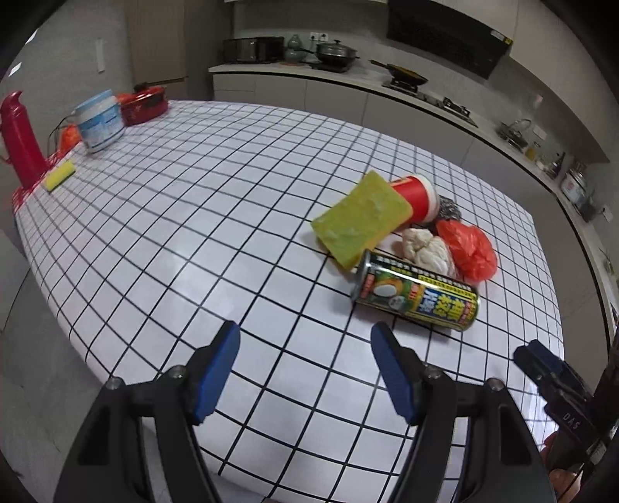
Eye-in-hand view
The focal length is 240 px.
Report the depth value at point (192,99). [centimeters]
149.5 centimeters

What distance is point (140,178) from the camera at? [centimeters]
32.2 centimeters

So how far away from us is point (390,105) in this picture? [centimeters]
118.3 centimeters

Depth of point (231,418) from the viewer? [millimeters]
157 millimeters

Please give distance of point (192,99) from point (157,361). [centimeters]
215.9 centimeters

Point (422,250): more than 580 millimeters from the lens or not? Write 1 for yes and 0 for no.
0

